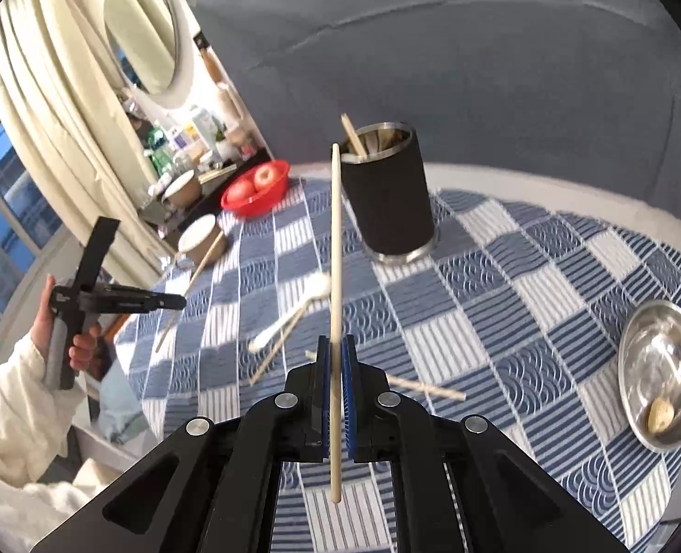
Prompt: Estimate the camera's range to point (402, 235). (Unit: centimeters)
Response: About 34.8 centimeters.

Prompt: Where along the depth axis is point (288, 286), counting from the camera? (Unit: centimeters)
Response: About 42.3 centimeters.

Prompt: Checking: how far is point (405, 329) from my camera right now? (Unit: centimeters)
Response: About 31.4 centimeters.

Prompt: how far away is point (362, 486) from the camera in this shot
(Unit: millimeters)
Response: About 213 millimeters.

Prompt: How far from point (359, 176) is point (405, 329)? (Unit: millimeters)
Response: About 176 millimeters.

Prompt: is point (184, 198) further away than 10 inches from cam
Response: Yep.

